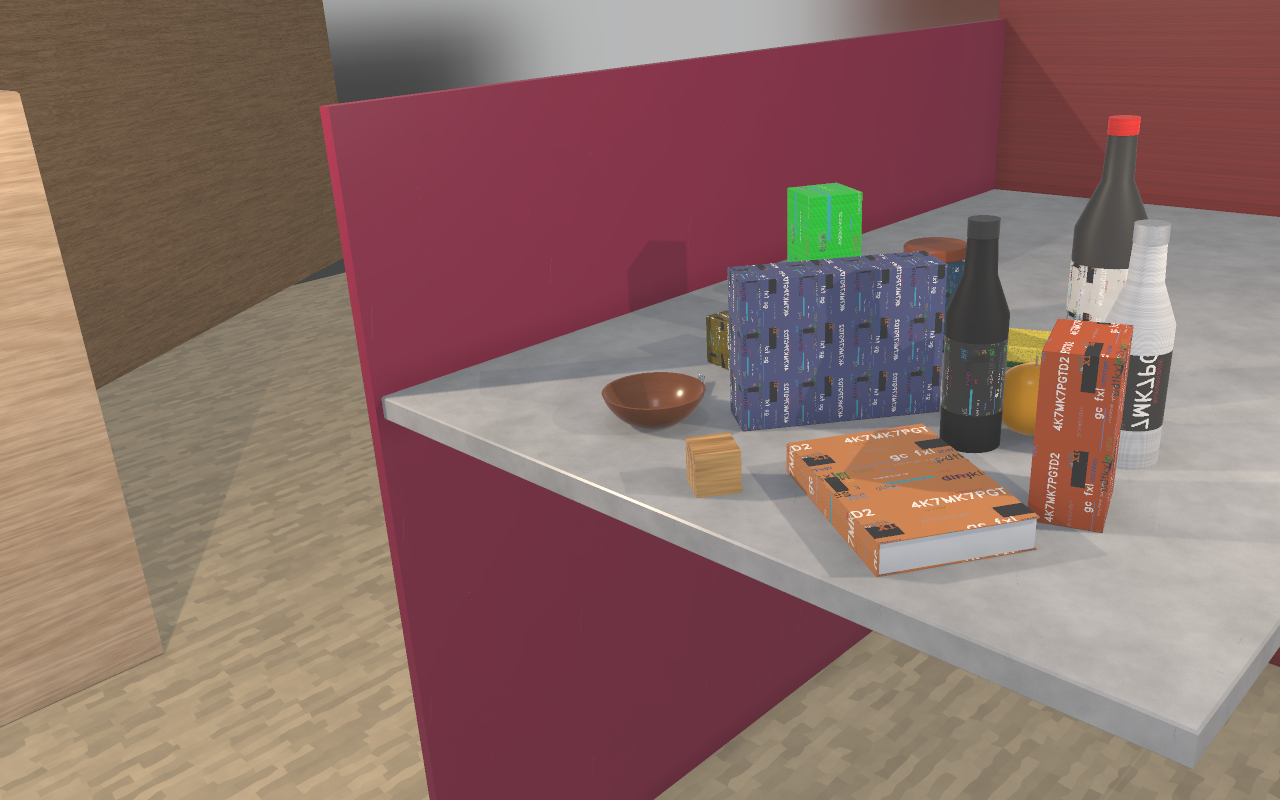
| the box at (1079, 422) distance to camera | 87.7 centimetres |
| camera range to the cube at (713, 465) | 99.3 centimetres |
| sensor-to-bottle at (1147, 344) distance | 96.3 centimetres |
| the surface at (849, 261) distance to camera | 113.1 centimetres |
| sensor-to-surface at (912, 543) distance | 85.4 centimetres |
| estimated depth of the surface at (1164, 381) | 98.1 centimetres |
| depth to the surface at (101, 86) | 411.1 centimetres |
